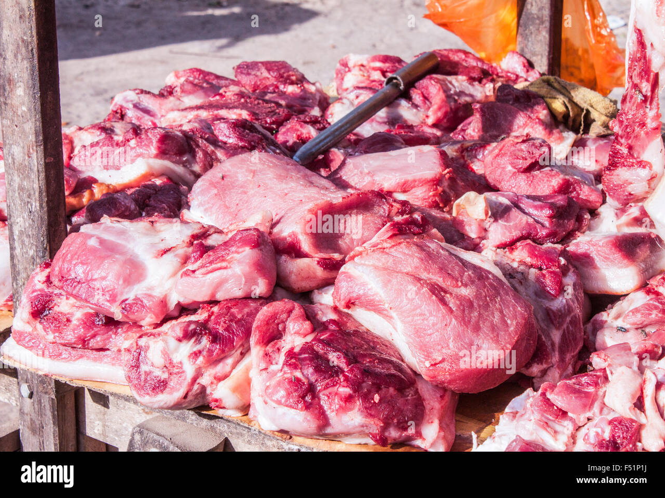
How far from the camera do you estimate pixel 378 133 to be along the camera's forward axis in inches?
167

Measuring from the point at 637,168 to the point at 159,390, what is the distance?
7.47 ft

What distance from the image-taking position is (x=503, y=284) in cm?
269

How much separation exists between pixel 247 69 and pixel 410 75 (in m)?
1.34

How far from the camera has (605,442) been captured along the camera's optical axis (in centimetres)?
230

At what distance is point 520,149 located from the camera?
12.5ft

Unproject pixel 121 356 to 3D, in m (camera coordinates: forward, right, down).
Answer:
(2.85, -0.89, 0.46)

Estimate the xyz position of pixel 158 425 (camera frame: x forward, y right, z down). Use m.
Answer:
(3.09, -0.80, 0.82)

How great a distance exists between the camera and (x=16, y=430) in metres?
4.22

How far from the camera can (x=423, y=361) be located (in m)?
2.53

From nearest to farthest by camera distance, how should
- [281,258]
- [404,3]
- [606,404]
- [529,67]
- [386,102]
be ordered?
[606,404] < [281,258] < [386,102] < [529,67] < [404,3]

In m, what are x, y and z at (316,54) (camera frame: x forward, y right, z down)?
(13.24, -0.31, -3.84)

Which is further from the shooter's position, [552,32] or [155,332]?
[552,32]

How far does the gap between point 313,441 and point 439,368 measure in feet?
1.79

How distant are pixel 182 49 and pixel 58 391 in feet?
36.1

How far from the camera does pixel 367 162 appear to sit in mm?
3619

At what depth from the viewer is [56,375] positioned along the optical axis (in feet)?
9.82

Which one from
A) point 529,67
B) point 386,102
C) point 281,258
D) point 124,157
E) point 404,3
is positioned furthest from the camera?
point 404,3

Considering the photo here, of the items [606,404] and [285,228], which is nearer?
[606,404]

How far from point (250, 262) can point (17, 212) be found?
4.50 ft

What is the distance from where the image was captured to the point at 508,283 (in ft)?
9.41

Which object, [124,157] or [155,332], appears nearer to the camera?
[155,332]

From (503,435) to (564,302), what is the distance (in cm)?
72
